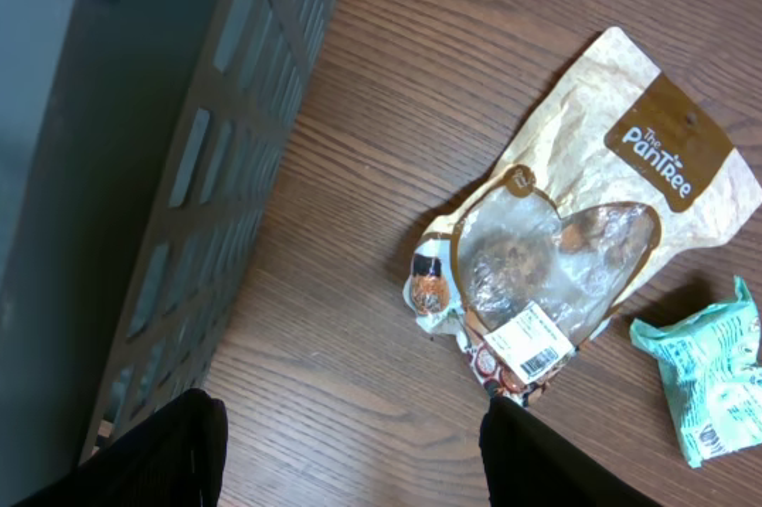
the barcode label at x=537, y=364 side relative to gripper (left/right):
right
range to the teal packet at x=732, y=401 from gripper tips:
33.7 centimetres
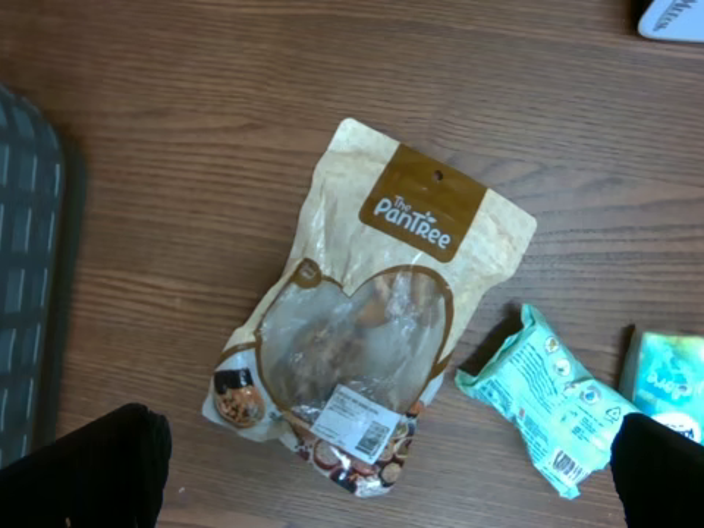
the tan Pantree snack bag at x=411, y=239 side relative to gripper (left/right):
right
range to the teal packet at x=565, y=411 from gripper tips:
26.0 centimetres
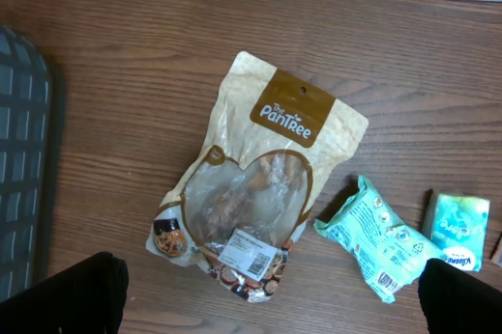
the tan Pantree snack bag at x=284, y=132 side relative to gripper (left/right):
right
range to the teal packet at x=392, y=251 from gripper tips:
25.7 centimetres
